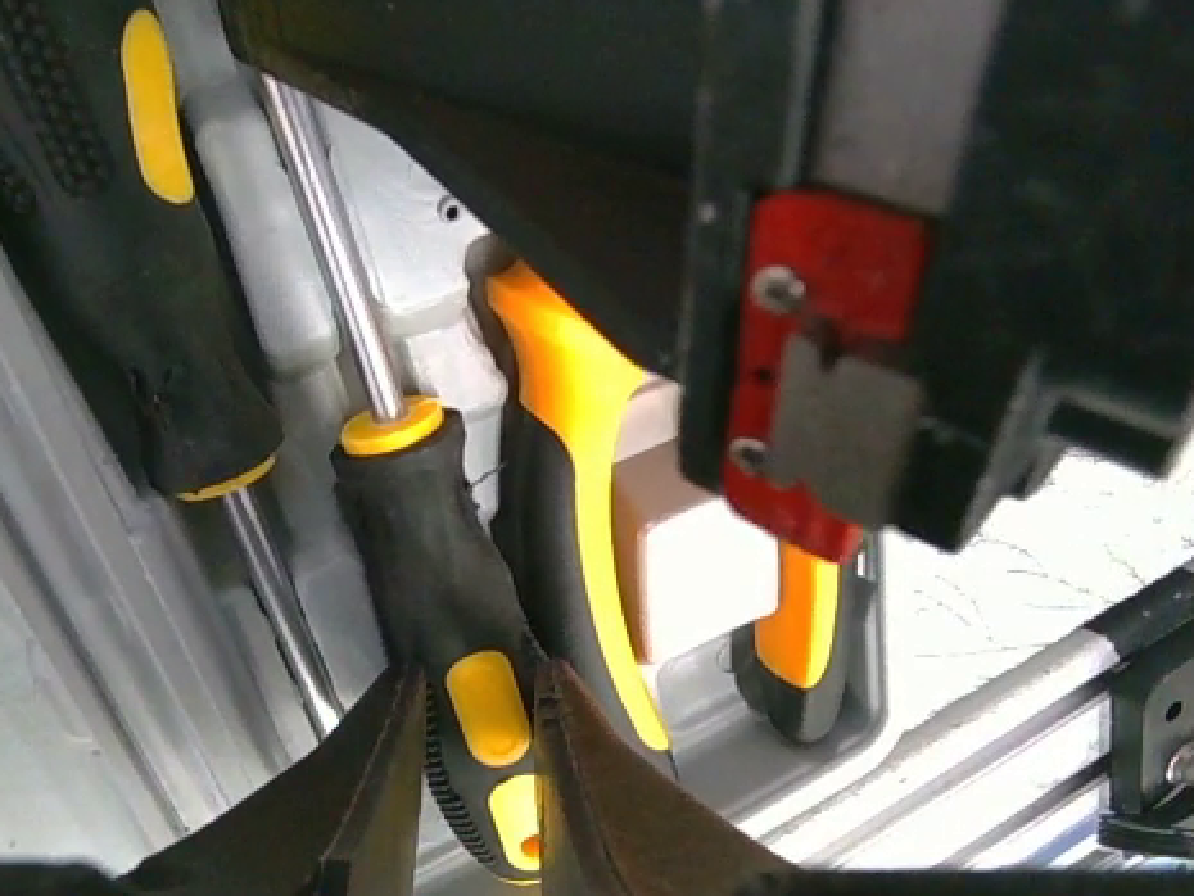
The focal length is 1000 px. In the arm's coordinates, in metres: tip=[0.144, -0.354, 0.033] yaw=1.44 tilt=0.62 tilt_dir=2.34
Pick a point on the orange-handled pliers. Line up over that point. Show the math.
Orange-handled pliers: at (576, 519)
Going straight down, the gripper lands at: (472, 682)
Offset right in the image ≈ 0.014 m
Offset up in the image ≈ 0.026 m
Image right, in the arm's axes = (cos(yaw), sin(yaw)) = (cos(1.44), sin(1.44)) = (0.130, 0.991)
Image up, in the arm's axes = (-sin(yaw), cos(yaw)) = (-0.991, 0.130)
Move = offset right × image right + offset up × image up = 0.014 × (0.130, 0.991) + 0.026 × (-0.991, 0.130) = (-0.024, 0.017) m
Goal = tip + move = (0.144, -0.354) + (-0.024, 0.017) = (0.120, -0.337) m
Distance to move = √((-0.024)² + 0.017²) = 0.029 m
Lined up before the move (within 0.02 m)? 0.029 ≥ 0.02, so no
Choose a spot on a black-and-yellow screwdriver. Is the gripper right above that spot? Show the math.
Black-and-yellow screwdriver: at (430, 532)
Going straight down, the gripper lands at: (472, 682)
Offset right in the image ≈ -0.006 m
Offset up in the image ≈ 0.025 m
Image right, in the arm's axes = (cos(yaw), sin(yaw)) = (cos(1.44), sin(1.44)) = (0.130, 0.991)
Image up, in the arm's axes = (-sin(yaw), cos(yaw)) = (-0.991, 0.130)
Move = offset right × image right + offset up × image up = -0.006 × (0.130, 0.991) + 0.025 × (-0.991, 0.130) = (-0.026, -0.003) m
Goal = tip + move = (0.144, -0.354) + (-0.026, -0.003) = (0.118, -0.357) m
Distance to move = √((-0.026)² + (-0.003)²) = 0.026 m
Lined up (within 0.02 m)? 0.026 ≥ 0.02, so no
